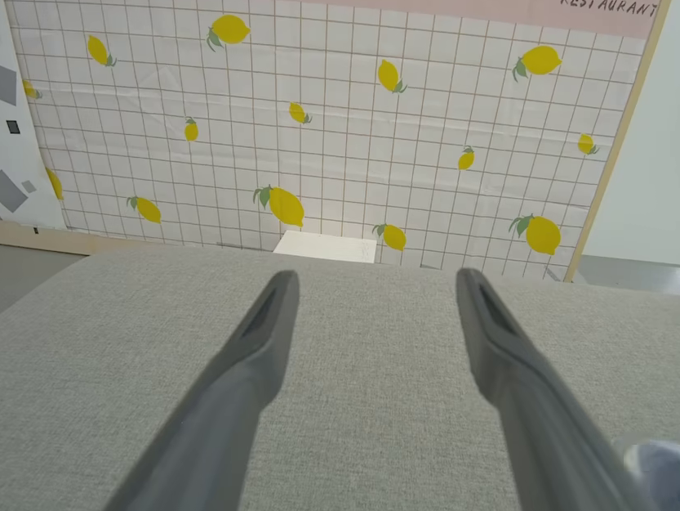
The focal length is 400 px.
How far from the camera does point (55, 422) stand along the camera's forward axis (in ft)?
0.785

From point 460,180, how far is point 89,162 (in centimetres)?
85.8

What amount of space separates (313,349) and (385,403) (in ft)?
0.228

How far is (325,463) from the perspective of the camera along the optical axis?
21.6 centimetres

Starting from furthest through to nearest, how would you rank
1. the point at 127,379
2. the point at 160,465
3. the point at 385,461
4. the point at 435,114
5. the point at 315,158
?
the point at 315,158 → the point at 435,114 → the point at 127,379 → the point at 385,461 → the point at 160,465

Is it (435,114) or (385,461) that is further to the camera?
(435,114)

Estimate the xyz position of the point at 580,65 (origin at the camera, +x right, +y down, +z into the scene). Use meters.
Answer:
(0.451, -0.356, 0.708)

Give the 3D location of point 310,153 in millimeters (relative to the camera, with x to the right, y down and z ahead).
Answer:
(-63, -222, 860)

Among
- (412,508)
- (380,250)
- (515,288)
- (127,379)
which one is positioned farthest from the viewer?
(380,250)

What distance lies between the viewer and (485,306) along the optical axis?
9.0cm

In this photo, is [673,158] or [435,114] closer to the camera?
[435,114]

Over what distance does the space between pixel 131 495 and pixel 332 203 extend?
871 mm

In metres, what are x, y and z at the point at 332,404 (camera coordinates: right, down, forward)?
(-0.005, 0.093, 0.250)

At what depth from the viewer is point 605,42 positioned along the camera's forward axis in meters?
0.684

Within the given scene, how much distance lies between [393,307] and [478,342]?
263mm

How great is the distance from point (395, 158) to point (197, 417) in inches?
32.27

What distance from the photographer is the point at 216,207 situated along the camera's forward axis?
0.961m

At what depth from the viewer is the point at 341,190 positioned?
0.895 m

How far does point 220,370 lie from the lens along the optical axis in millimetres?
78

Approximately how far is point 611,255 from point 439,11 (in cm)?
79.2

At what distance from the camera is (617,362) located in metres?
0.287

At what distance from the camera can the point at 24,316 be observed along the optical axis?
33.7 centimetres

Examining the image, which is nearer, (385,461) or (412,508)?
(412,508)
